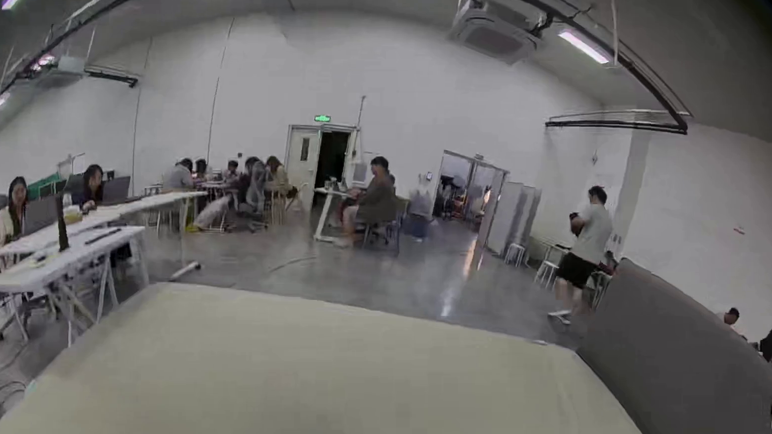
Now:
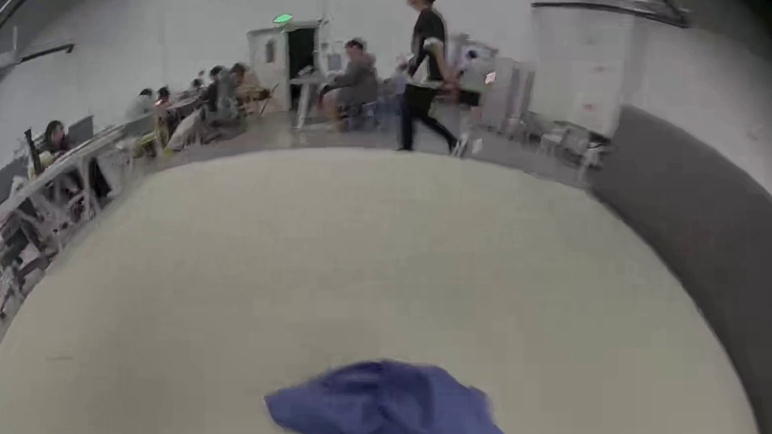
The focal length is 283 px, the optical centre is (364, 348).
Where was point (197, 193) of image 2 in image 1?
[209, 338]
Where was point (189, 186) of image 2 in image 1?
[203, 322]
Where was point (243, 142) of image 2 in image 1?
[264, 240]
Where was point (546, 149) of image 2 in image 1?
[544, 273]
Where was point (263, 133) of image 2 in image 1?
[283, 235]
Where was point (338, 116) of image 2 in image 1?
[355, 231]
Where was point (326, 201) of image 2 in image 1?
[325, 390]
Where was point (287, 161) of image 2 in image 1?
[296, 316]
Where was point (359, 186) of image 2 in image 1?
[358, 371]
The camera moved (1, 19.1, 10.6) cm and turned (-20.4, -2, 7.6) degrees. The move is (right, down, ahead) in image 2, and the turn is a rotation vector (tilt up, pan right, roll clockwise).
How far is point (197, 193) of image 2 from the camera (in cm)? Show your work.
In image 1: (209, 338)
Lens distortion: too large to triangulate
Depth ≈ 61.5 cm
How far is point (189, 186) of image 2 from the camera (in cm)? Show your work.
In image 1: (203, 322)
Lens distortion: too large to triangulate
Depth ≈ 65.7 cm
